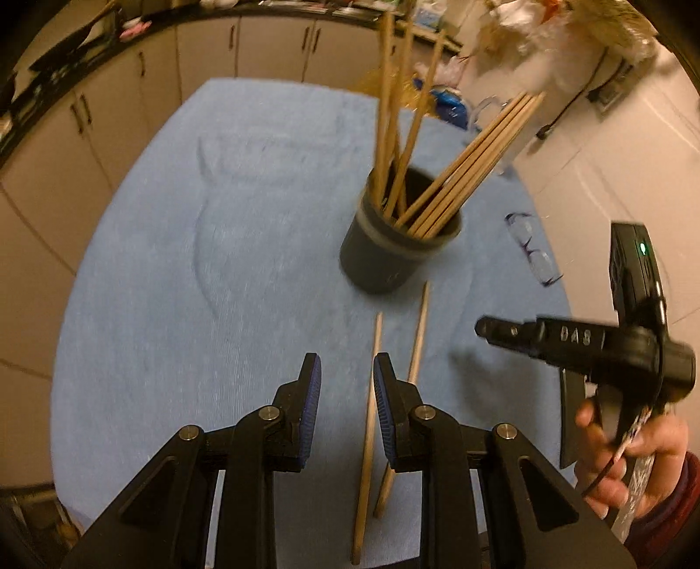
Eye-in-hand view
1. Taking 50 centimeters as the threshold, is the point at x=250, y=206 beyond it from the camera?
Nope.
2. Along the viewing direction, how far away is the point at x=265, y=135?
About 31.3 centimeters.
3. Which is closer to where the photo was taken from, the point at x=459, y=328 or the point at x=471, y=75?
The point at x=459, y=328.
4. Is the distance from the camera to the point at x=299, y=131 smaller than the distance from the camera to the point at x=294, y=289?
Nope.
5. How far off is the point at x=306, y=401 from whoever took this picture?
About 8.6 centimeters.
